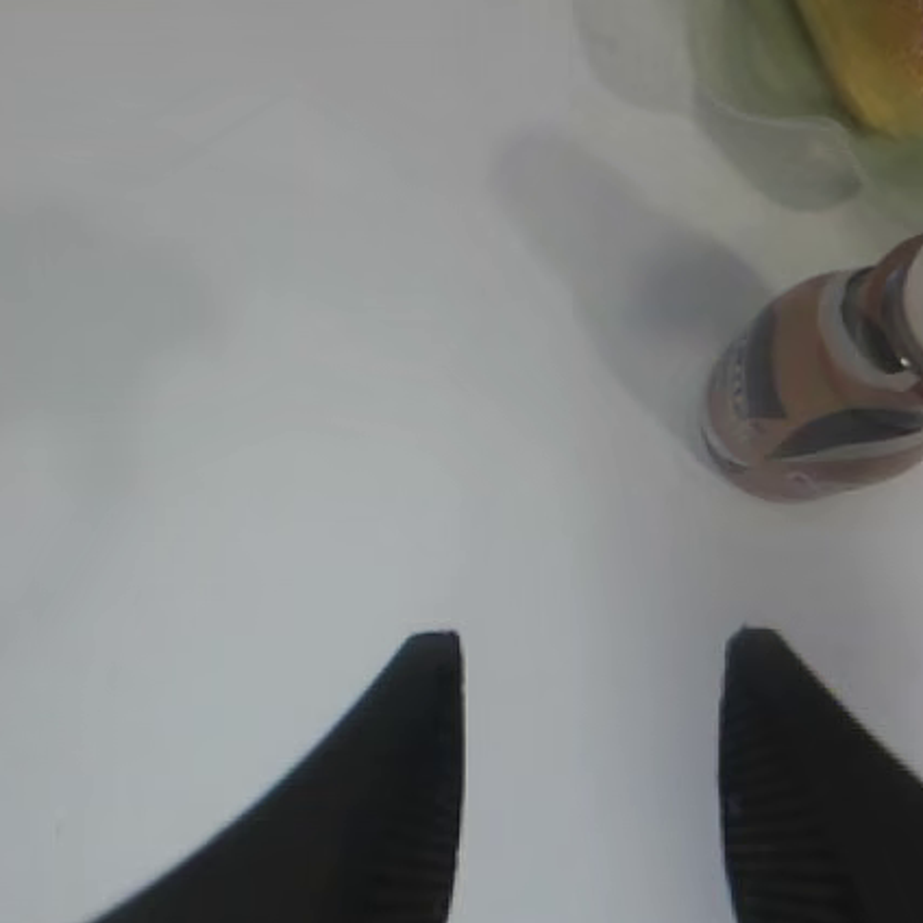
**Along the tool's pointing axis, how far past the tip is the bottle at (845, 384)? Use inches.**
5.3in

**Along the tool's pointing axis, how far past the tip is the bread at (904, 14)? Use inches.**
9.7in

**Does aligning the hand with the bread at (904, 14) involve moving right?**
yes

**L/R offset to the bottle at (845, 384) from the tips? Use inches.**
right: 2.4in

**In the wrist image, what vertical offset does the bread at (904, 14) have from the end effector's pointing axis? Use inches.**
up: 2.8in

